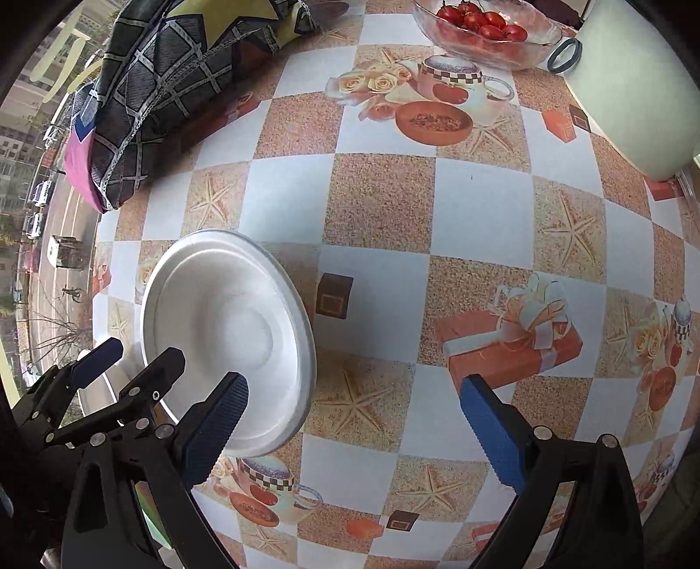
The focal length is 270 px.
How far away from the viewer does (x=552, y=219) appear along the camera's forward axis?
0.131 meters

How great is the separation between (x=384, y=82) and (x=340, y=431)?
0.251 m

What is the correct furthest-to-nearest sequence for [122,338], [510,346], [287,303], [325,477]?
[122,338] > [325,477] > [510,346] > [287,303]

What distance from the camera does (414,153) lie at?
0.490ft

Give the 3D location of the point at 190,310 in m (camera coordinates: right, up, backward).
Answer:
(-0.116, -0.008, -0.168)

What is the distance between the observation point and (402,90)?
0.151 m

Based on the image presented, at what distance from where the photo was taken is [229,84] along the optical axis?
0.176 metres

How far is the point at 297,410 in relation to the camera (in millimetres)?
118

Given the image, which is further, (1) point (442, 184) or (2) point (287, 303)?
(1) point (442, 184)

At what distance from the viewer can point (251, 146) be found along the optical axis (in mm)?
175

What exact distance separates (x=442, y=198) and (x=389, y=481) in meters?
0.187

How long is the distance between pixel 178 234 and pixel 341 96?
0.172m

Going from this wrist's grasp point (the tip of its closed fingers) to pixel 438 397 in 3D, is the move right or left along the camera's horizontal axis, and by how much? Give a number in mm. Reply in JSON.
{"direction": "right", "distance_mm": 50}

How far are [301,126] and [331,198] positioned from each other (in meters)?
0.068

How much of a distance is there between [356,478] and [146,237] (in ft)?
0.909

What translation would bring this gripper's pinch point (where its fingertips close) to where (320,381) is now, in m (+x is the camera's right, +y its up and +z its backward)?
(-0.021, -0.015, -0.034)

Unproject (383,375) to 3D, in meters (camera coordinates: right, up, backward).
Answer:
(0.018, -0.045, -0.155)

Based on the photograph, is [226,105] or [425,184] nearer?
[425,184]

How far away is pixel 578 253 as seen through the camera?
0.127 m

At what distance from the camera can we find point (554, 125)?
0.126 metres

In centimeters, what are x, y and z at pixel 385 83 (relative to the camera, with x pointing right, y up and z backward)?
(2.4, 16.0, -15.3)

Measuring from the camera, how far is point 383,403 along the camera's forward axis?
6.09 inches

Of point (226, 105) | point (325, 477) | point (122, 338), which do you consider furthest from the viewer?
point (122, 338)

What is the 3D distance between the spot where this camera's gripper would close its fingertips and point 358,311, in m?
0.041

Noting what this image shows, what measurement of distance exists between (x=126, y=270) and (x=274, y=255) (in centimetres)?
19.0

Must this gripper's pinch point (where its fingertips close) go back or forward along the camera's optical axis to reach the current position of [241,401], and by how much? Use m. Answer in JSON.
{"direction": "back", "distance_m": 0.028}
